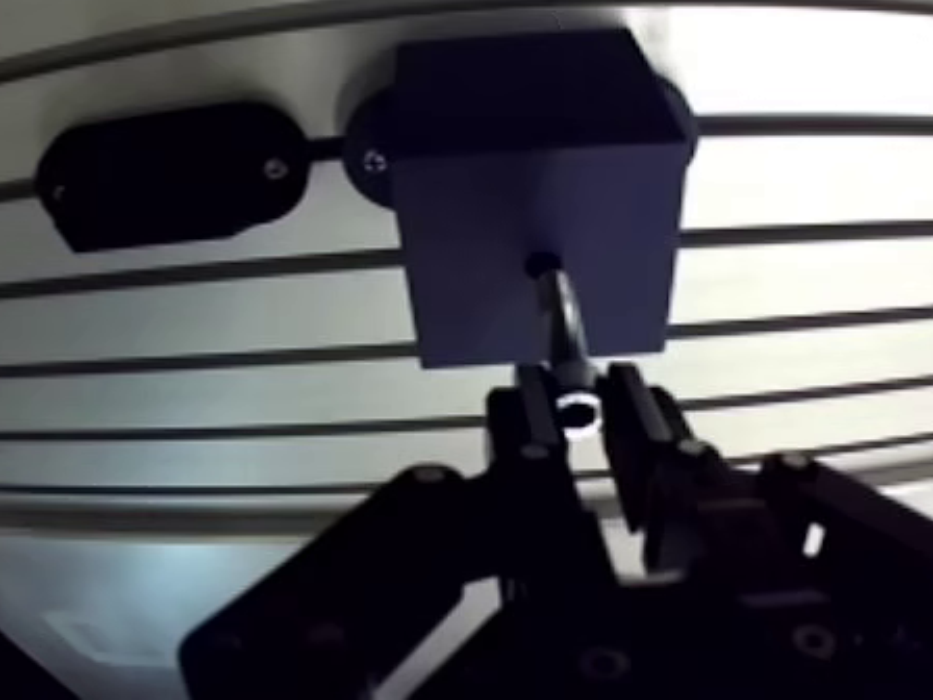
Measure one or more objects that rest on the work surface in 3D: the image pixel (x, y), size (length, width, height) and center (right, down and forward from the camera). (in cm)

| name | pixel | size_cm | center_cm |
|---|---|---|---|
| black plastic bracket | [228, 169] | [9.9, 4.0, 2.2] | [-10.2, -5.9, 25.6] |

